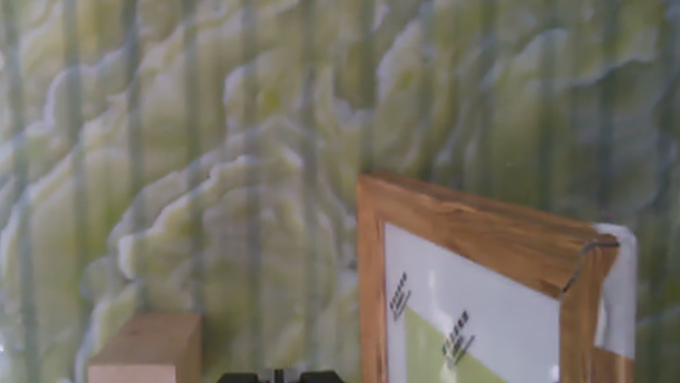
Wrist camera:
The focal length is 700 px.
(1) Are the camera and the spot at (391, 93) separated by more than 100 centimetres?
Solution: No
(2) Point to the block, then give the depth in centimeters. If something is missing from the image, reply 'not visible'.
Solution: (146, 368), 39.0 centimetres
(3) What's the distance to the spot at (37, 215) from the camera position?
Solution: 47.6 centimetres
